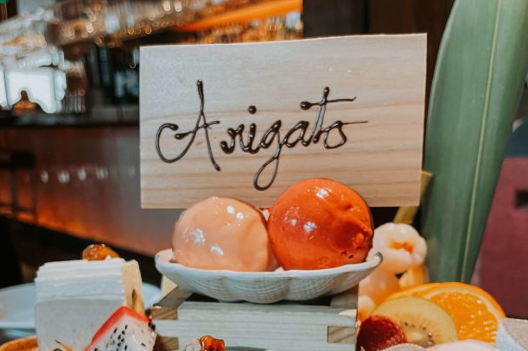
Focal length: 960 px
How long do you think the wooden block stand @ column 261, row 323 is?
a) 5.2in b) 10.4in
a
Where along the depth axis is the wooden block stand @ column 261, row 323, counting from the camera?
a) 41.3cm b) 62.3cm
b
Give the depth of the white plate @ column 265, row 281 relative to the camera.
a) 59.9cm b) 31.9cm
a
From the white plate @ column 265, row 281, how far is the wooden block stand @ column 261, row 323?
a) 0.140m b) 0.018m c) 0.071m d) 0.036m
d
